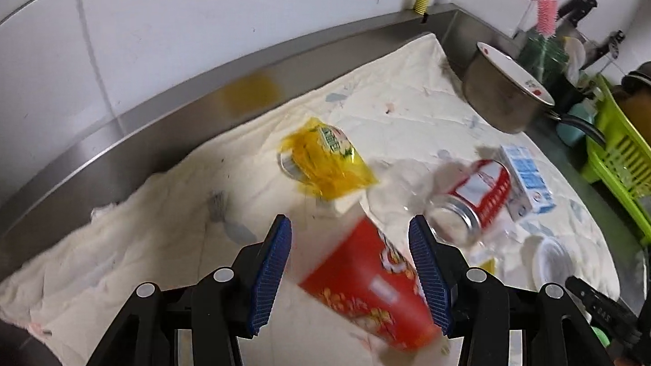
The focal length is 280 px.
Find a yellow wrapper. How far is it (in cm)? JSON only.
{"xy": [323, 162], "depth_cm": 25.0}
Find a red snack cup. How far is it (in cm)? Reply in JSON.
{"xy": [370, 292], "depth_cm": 16.5}
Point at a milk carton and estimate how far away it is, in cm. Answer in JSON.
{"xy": [528, 182], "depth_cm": 31.4}
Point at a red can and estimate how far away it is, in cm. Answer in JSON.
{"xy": [478, 193], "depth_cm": 25.0}
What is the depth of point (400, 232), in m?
0.275
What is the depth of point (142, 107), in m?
0.160
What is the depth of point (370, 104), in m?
0.387
